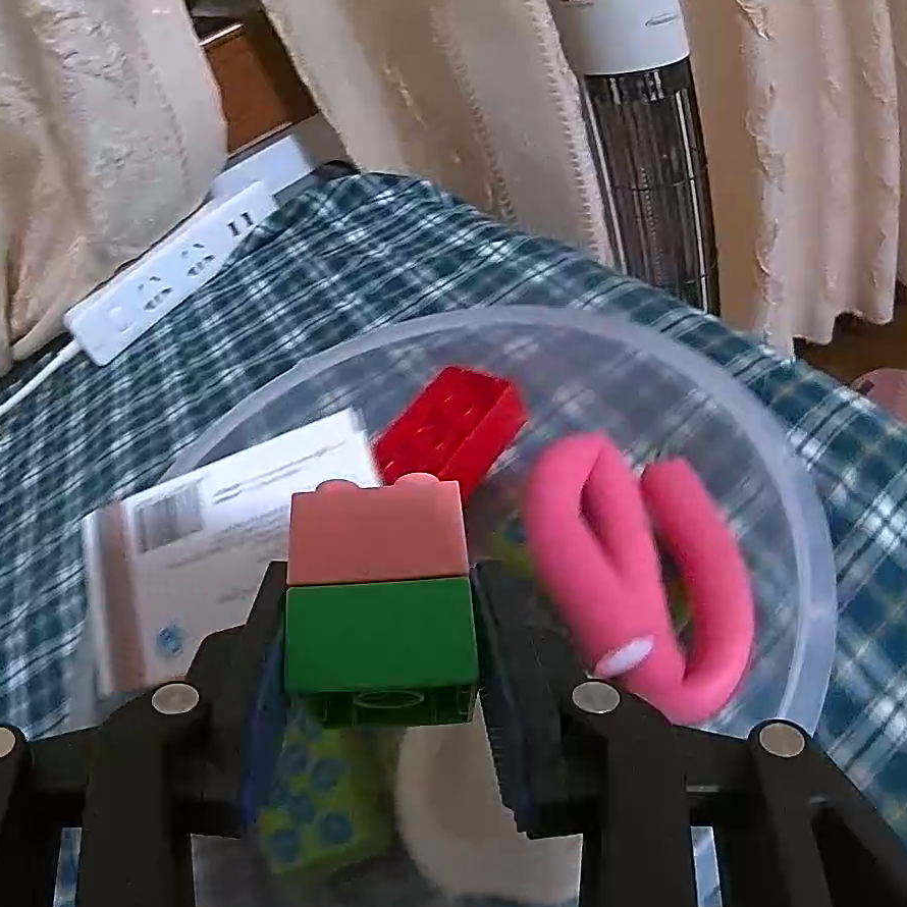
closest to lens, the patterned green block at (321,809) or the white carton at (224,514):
the patterned green block
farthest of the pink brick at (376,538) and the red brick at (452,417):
the red brick
